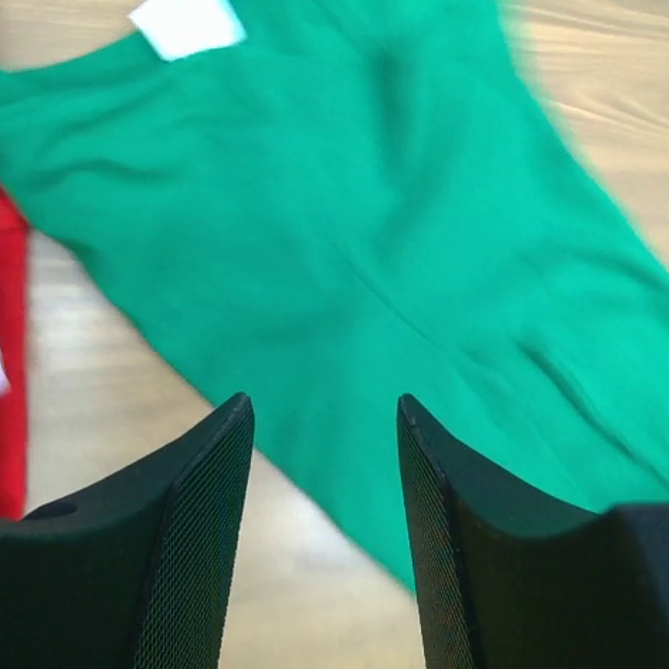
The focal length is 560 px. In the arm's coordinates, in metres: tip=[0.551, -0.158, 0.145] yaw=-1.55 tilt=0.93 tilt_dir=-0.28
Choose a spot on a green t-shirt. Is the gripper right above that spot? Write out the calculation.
Green t-shirt: at (333, 209)
Spot straight below the gripper: (244, 377)
Offset right in the picture: about 0.040 m
Offset up in the picture: about 0.076 m
Picture right, in the arm's axes = (cos(yaw), sin(yaw)) = (cos(-1.55), sin(-1.55)) = (0.021, -1.000)
Picture up, in the arm's axes = (-sin(yaw), cos(yaw)) = (1.000, 0.021)
Move = offset right * picture right + offset up * picture up = 0.040 * (0.021, -1.000) + 0.076 * (1.000, 0.021) = (0.077, -0.038) m
Target = tip + move = (0.551, -0.158) + (0.077, -0.038) = (0.628, -0.196) m
Length of the move = sqrt(0.077^2 + (-0.038)^2) = 0.086 m
Lined up (within 0.02 m)? 0.086 >= 0.02, so no
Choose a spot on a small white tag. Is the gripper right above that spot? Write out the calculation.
Small white tag: at (182, 23)
Spot straight below the gripper: (244, 377)
Offset right in the picture: about -0.028 m
Offset up in the picture: about 0.146 m
Picture right, in the arm's axes = (cos(yaw), sin(yaw)) = (cos(-1.55), sin(-1.55)) = (0.021, -1.000)
Picture up, in the arm's axes = (-sin(yaw), cos(yaw)) = (1.000, 0.021)
Move = offset right * picture right + offset up * picture up = -0.028 * (0.021, -1.000) + 0.146 * (1.000, 0.021) = (0.145, 0.031) m
Target = tip + move = (0.551, -0.158) + (0.145, 0.031) = (0.696, -0.127) m
Length of the move = sqrt(0.145^2 + 0.031^2) = 0.148 m
Lined up (within 0.02 m)? 0.148 >= 0.02, so no
